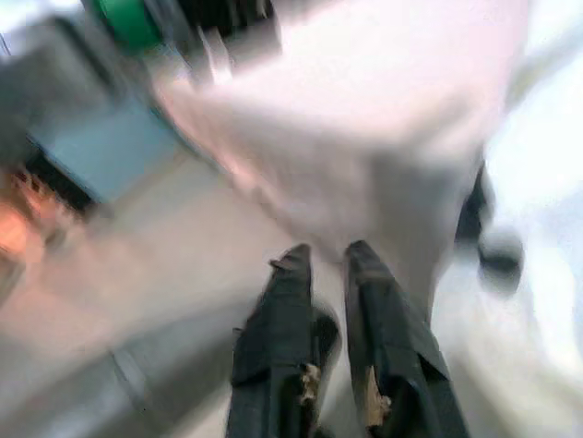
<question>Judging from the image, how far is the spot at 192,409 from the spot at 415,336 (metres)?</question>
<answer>around 0.317 m</answer>
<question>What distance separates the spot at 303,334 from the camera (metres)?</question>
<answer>around 0.068 m</answer>
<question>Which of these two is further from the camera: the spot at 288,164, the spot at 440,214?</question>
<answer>the spot at 288,164</answer>
